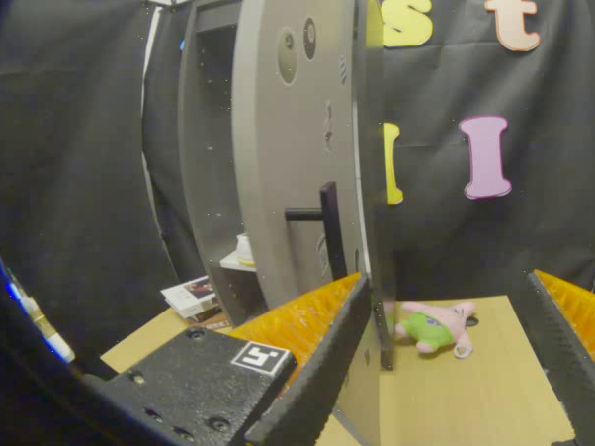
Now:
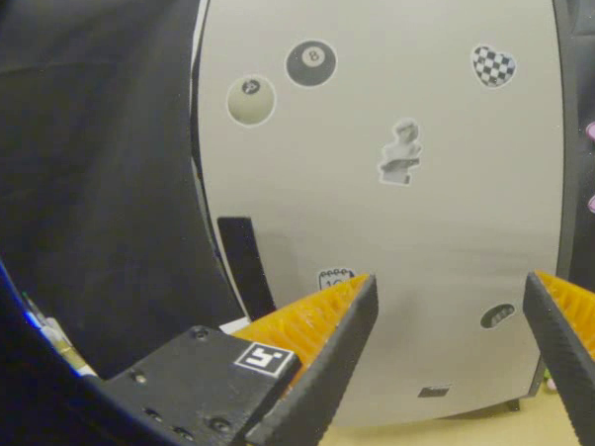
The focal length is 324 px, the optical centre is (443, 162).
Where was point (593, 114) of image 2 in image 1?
[466, 112]
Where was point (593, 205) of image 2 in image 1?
[469, 192]
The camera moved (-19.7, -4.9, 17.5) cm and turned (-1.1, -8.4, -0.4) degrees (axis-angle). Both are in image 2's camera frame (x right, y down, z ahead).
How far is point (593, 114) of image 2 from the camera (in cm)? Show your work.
Match in image 1: (466, 112)
Lens distortion: too large to triangulate
Depth by eye ≈ 83.0 cm
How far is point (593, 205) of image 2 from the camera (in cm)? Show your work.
Match in image 1: (469, 192)
Lens distortion: too large to triangulate
Depth by eye ≈ 85.6 cm
